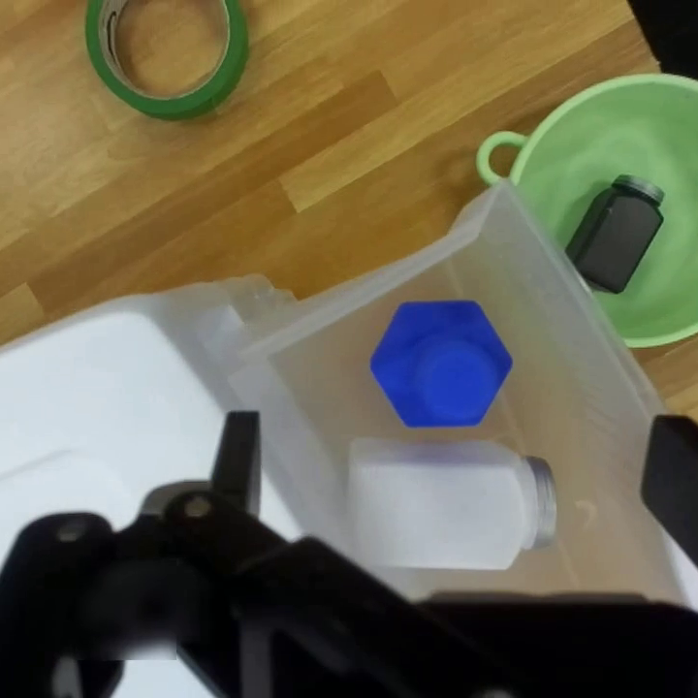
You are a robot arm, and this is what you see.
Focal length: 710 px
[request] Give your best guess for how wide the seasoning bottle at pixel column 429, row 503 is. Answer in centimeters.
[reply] 4.1 cm.
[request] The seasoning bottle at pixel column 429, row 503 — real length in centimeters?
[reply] 6.7 cm.
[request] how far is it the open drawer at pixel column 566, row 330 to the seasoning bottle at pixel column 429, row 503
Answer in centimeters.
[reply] 6.9 cm.
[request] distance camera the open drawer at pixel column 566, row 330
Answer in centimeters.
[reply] 20.7 cm.
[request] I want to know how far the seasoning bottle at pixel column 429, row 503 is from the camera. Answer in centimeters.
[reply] 22.7 cm.
